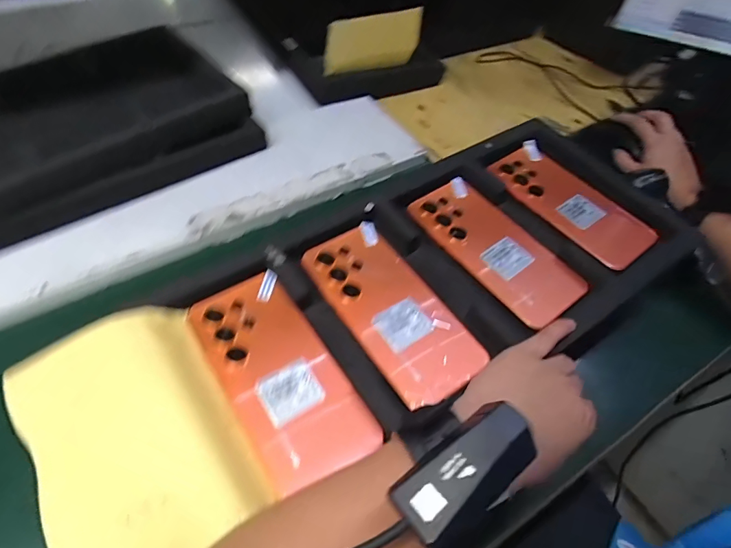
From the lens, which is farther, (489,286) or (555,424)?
(489,286)

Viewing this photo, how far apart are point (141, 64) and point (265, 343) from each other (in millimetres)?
474

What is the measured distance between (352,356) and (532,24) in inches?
28.31

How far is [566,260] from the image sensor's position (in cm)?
41.1

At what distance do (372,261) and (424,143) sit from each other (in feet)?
0.964

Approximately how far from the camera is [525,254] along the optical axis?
41.0 cm

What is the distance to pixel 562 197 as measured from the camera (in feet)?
1.496

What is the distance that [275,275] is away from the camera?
14.75 inches

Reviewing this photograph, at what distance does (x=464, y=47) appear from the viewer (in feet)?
2.709

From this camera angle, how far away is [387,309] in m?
0.370

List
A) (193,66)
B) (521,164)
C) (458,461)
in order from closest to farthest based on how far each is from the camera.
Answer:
(458,461)
(521,164)
(193,66)

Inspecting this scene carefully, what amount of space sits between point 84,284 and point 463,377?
14.91 inches

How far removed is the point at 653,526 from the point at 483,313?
38.06 inches

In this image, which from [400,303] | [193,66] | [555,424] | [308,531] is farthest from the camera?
[193,66]

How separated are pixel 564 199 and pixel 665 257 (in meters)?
0.105

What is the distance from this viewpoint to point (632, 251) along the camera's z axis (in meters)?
0.416

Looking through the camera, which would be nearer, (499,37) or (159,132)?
(159,132)

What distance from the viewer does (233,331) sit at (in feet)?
1.128

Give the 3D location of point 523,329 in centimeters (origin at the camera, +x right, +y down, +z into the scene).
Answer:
(13.1, 4.6, 36.7)

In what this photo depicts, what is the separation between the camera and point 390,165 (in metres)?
0.556

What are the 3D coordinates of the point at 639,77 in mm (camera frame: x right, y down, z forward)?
(426, -305, 688)

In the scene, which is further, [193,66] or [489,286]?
[193,66]

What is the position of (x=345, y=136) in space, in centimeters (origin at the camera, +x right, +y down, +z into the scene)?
(-3.0, -20.4, 65.6)
